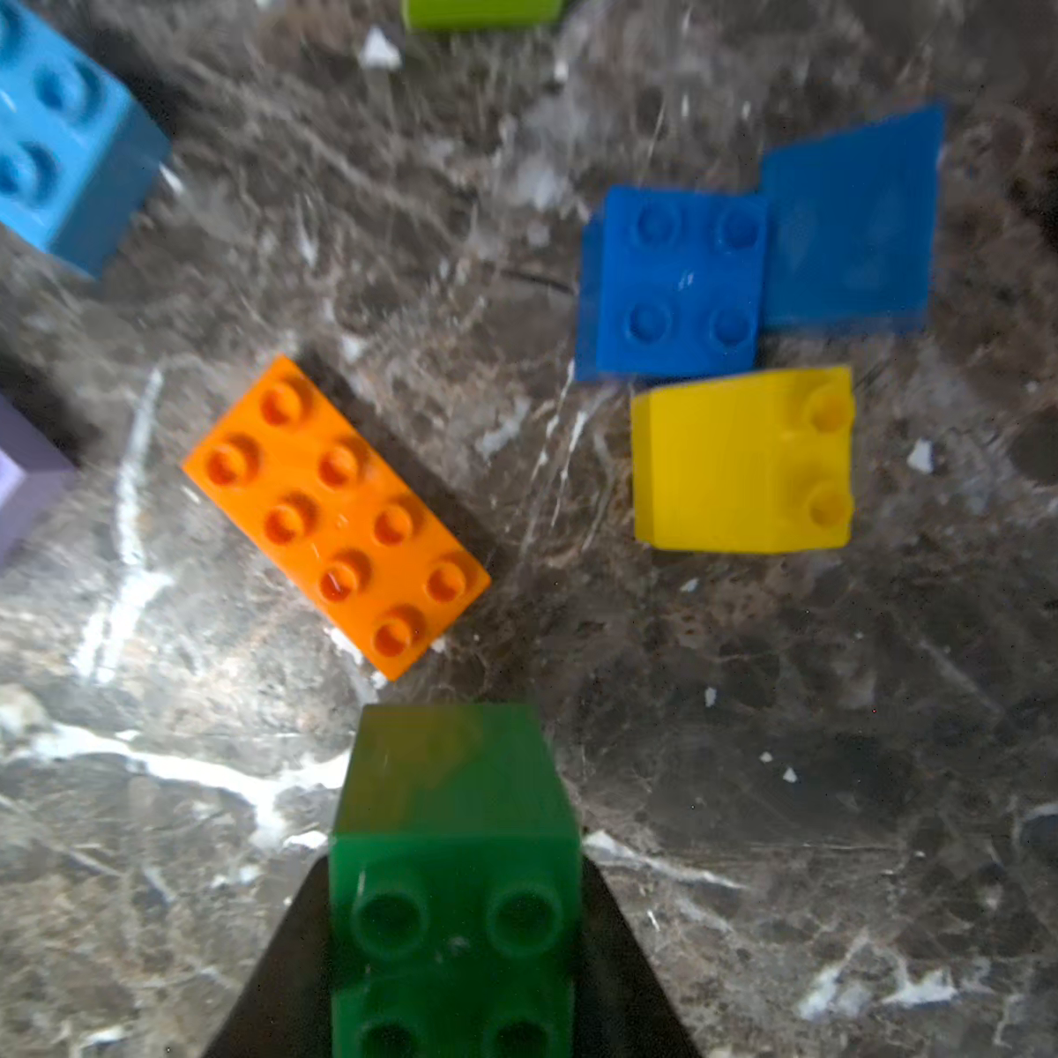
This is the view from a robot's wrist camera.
I'm about to grab the orange oblong studded brick. How wide is it in mm? Just the number.
Answer: 31
Tell me: the orange oblong studded brick or the green toy block seen at (458,865), which is nearer the camera?
Answer: green toy block
what is distance between the green toy block seen at (458,865) and the orange oblong studded brick seen at (287,468)
Use mm. Just the number.
Answer: 82
How much does the orange oblong studded brick measure along its longest side in mm? Just the number.
Answer: 64
